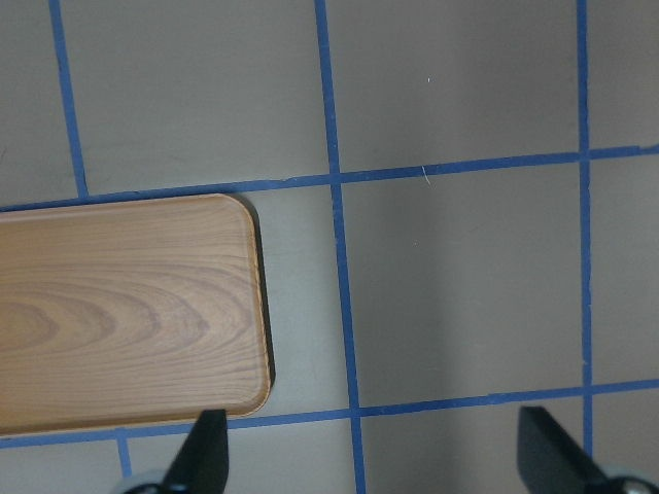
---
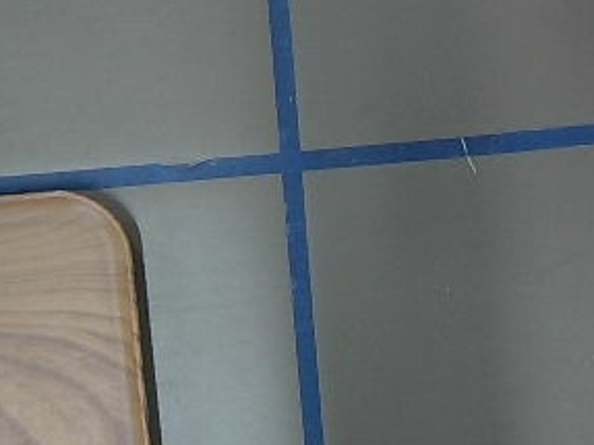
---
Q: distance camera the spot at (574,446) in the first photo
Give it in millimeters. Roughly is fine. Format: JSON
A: {"estimate_mm": 121}
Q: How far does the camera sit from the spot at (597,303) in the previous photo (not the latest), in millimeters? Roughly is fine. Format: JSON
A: {"estimate_mm": 481}
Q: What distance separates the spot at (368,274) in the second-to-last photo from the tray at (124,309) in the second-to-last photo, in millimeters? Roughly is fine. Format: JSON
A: {"estimate_mm": 245}
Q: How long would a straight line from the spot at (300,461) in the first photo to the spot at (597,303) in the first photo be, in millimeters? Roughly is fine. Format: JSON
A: {"estimate_mm": 346}
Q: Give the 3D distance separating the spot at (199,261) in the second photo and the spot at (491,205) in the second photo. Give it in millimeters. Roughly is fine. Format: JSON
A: {"estimate_mm": 148}
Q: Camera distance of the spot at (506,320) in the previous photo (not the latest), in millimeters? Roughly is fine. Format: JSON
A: {"estimate_mm": 482}
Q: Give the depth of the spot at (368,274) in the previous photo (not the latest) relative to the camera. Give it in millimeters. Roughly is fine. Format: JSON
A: {"estimate_mm": 474}
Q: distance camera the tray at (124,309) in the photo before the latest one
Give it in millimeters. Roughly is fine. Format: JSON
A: {"estimate_mm": 473}
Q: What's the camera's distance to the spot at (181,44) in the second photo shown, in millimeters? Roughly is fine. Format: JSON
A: {"estimate_mm": 471}
